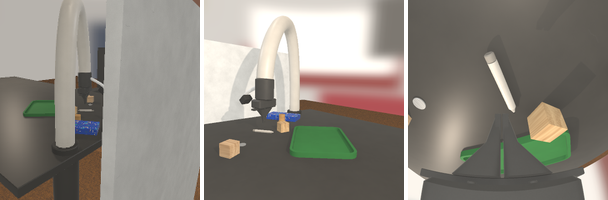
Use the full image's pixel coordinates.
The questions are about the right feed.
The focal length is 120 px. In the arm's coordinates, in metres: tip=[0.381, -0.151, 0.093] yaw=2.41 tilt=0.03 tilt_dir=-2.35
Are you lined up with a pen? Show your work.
Pen: pixel (500, 79)
Going straight down, the gripper lands at: (501, 92)
Error right in the picture ≈ -0.001 m
Error up in the picture ≈ 0.019 m
Picture right, in the arm's axes = (cos(yaw), sin(yaw)) = (cos(2.41), sin(2.41)) = (-0.744, 0.668)
Picture up, in the arm's axes = (-sin(yaw), cos(yaw)) = (-0.668, -0.744)
Move = error right × picture right + error up × picture up = -0.001 × (-0.744, 0.668) + 0.019 × (-0.668, -0.744) = (-0.012, -0.015) m
New position = tip + move = (0.381, -0.151) + (-0.012, -0.015) = (0.369, -0.166) m
Distance to move = √((-0.012)² + (-0.015)²) = 0.019 m
Lined up (within 0.02 m)? 0.019 < 0.02, so yes
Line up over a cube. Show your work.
Cube: pixel (546, 123)
Going straight down, the gripper lands at: (501, 92)
Error right in the picture ≈ 0.052 m
Error up in the picture ≈ -0.025 m
Picture right, in the arm's axes = (cos(yaw), sin(yaw)) = (cos(2.41), sin(2.41)) = (-0.744, 0.668)
Picture up, in the arm's axes = (-sin(yaw), cos(yaw)) = (-0.668, -0.744)
Move = error right × picture right + error up × picture up = 0.052 × (-0.744, 0.668) + (-0.025) × (-0.668, -0.744) = (-0.022, 0.053) m
New position = tip + move = (0.381, -0.151) + (-0.022, 0.053) = (0.359, -0.098) m
Distance to move = √((-0.022)² + 0.053²) = 0.057 m
Lined up to begin with (within 0.02 m)? 0.057 ≥ 0.02, so no
